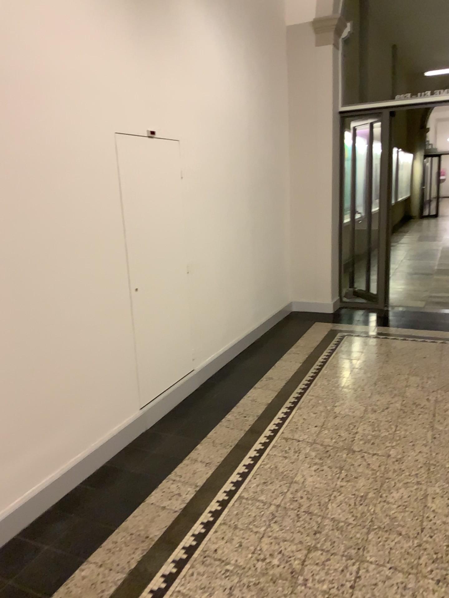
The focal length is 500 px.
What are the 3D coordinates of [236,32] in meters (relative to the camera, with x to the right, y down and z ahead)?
(0.10, -2.12, 4.03)

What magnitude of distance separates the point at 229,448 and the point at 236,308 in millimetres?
1706

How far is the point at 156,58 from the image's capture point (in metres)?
3.01

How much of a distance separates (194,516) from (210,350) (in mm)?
1793

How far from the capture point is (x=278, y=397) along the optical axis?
3404 millimetres

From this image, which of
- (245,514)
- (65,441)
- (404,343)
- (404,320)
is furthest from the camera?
(404,320)

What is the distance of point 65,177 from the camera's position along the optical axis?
92.6 inches

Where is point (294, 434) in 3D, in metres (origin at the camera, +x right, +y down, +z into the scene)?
(0.42, 0.83, 2.90)

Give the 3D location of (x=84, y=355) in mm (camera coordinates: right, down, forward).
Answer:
(-715, 322, 2545)

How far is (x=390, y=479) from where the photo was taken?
2414 mm

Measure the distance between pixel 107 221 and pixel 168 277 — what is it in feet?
2.35

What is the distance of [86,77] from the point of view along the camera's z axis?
2436 mm

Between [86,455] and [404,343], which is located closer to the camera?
[86,455]

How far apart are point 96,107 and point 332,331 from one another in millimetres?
3146

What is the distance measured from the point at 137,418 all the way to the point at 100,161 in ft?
4.96

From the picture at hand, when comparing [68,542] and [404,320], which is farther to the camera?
[404,320]

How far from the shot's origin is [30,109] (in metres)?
2.13

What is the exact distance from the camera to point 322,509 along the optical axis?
222 cm

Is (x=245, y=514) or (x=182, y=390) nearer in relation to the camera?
(x=245, y=514)

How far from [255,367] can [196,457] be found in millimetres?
1382

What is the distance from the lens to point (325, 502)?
7.45 ft

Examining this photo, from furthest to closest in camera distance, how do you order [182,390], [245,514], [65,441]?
[182,390] > [65,441] > [245,514]

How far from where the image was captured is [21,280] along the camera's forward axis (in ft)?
7.01
